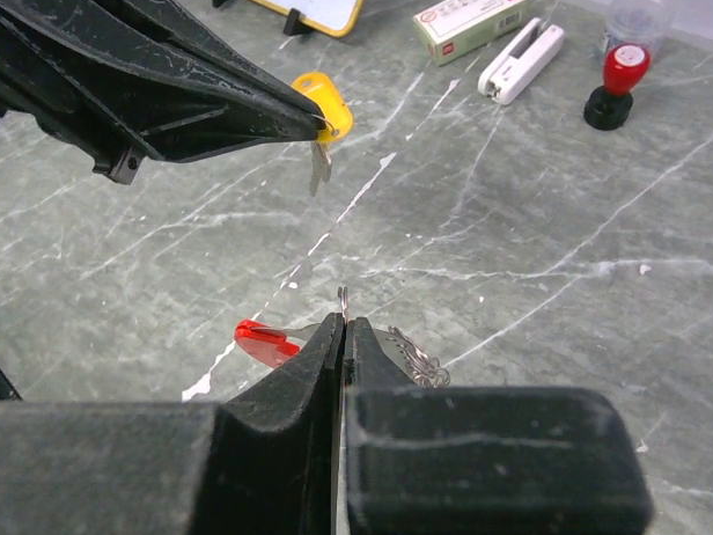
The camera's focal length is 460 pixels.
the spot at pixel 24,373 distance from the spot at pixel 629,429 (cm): 56
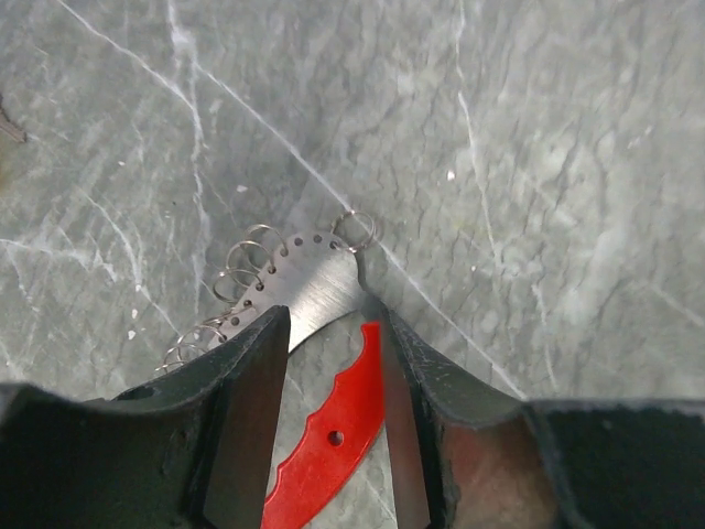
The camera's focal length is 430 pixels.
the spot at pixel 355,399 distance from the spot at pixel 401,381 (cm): 11
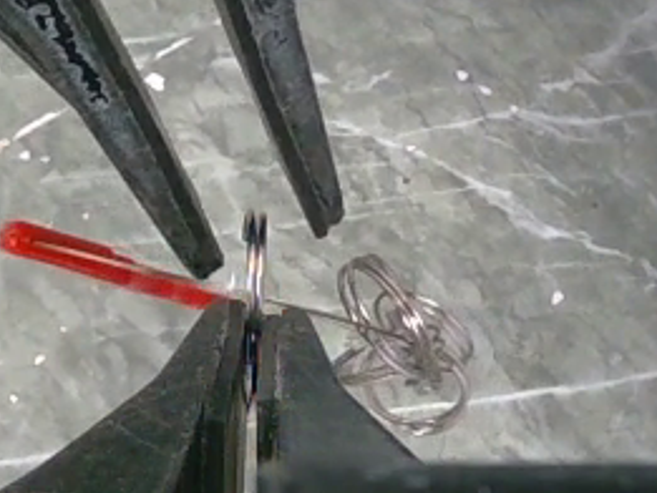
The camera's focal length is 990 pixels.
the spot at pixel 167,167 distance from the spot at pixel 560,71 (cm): 28
